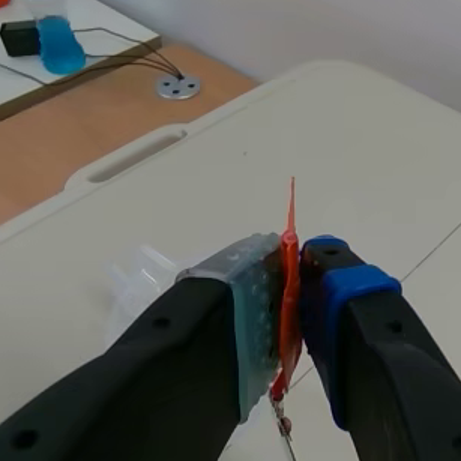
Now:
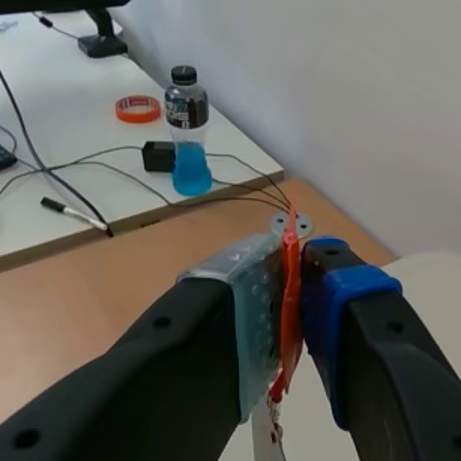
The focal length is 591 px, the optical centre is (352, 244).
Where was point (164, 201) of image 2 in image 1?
[38, 83]
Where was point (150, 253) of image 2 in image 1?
[37, 134]
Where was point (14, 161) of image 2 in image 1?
out of view
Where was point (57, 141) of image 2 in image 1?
out of view
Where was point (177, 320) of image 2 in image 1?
on the gripper
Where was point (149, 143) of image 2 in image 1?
[5, 25]
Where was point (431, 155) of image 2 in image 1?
out of view
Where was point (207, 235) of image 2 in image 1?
[93, 108]
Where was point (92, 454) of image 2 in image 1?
on the gripper
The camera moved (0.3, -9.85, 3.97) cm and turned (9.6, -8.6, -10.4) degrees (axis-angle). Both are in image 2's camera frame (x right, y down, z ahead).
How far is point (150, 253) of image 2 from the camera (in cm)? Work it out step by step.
In image 1: (37, 134)
Lens distortion: too large to triangulate
Estimated depth ≈ 94.5 cm
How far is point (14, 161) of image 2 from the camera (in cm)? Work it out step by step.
In image 1: out of view, so can't triangulate
Estimated depth ≈ 107.0 cm
